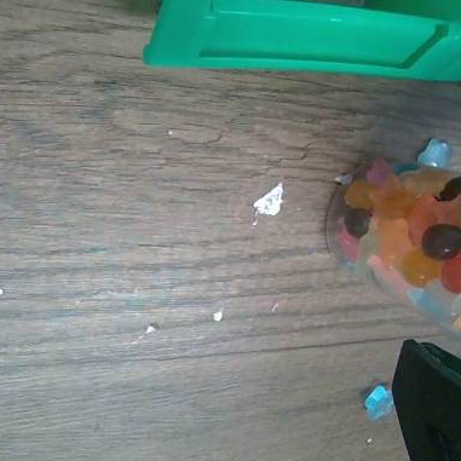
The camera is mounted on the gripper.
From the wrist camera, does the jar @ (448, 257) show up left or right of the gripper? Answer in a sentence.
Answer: To center on the jar @ (448, 257), the arm must translate right.
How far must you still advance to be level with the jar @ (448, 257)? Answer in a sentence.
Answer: Along the gripper's pointing direction, the jar @ (448, 257) lies ahead of the fingertips by 79 millimetres.
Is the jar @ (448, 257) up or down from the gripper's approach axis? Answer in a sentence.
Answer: To aim directly at the jar @ (448, 257), the end effector must shift, in its own frame, down.
